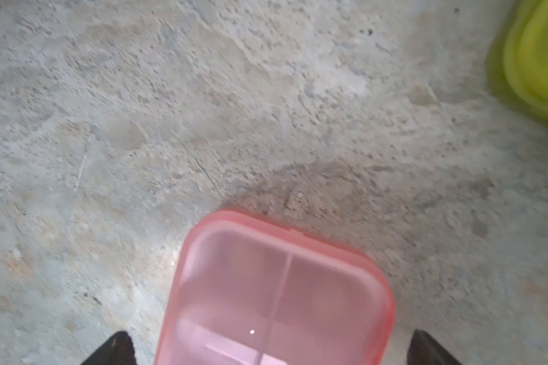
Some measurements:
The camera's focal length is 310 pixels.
Q1. Sideways, where's the pink box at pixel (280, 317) compared to the fingertips in centimeters?
A1. right by 0.5

Q2. Ignoring left-right and up-down, how far ahead of the fingers along the approach axis is the pink box in centimeters? Just the number.
A2. 2.2

